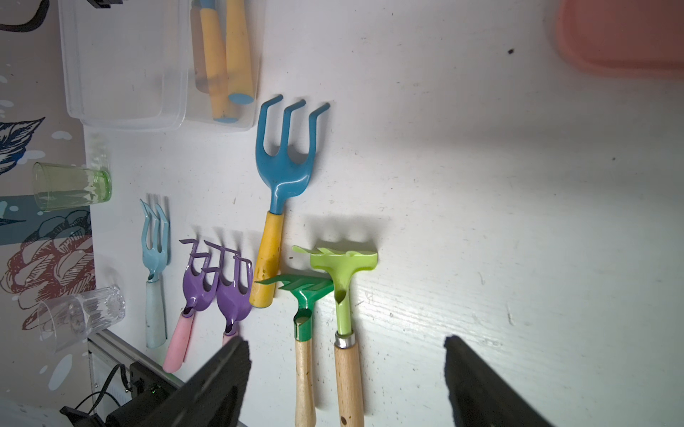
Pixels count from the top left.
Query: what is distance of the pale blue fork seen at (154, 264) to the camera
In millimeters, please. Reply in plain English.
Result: About 378mm.
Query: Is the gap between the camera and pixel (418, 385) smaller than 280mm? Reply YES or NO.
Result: YES
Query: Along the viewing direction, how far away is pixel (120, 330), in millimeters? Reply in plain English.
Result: That's 473mm.
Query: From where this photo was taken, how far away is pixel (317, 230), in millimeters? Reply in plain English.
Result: Close to 248mm.
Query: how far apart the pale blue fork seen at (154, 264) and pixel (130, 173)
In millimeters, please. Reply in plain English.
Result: I get 155mm.
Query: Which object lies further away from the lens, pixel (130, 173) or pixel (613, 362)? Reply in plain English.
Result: That would be pixel (130, 173).
